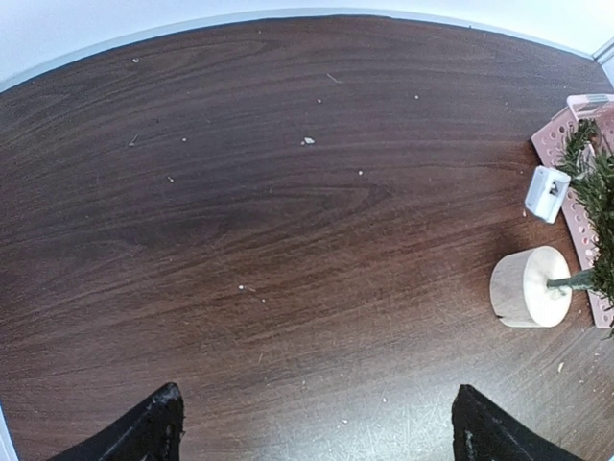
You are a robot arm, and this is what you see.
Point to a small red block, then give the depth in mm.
I can't find the small red block in this picture.

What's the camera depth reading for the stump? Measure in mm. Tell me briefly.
Depth: 237 mm.

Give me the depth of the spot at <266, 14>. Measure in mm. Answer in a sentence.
The camera is 322 mm from the spot at <266, 14>.

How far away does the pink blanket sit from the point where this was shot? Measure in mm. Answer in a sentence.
I can't find the pink blanket in this picture.

